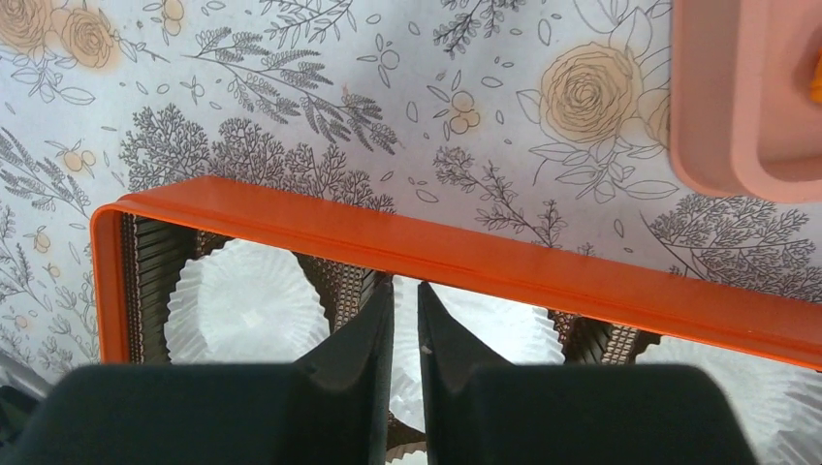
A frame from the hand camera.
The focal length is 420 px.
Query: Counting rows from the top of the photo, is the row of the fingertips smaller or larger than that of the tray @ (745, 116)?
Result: Larger.
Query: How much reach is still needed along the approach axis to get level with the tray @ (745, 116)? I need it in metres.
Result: ~0.035 m.
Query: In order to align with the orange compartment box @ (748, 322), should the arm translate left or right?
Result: Right.
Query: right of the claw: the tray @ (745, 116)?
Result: Yes.
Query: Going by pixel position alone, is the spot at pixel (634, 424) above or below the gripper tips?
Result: Below.
